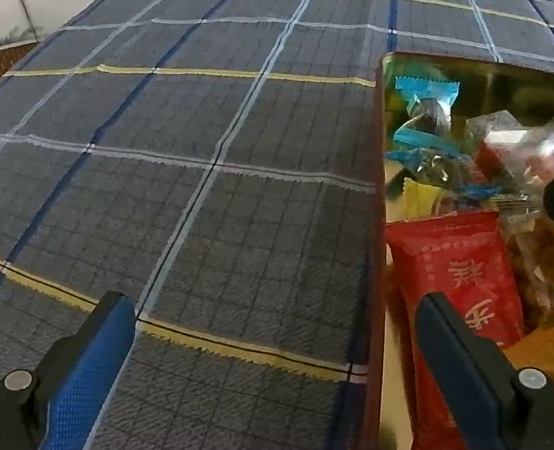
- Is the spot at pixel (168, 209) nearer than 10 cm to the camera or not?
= no
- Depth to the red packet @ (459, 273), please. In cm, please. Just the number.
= 16
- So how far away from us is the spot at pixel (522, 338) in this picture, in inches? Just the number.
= 5
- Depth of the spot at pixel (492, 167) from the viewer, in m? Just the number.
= 0.19
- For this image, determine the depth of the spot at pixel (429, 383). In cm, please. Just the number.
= 14
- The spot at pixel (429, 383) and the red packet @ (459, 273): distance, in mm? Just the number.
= 48
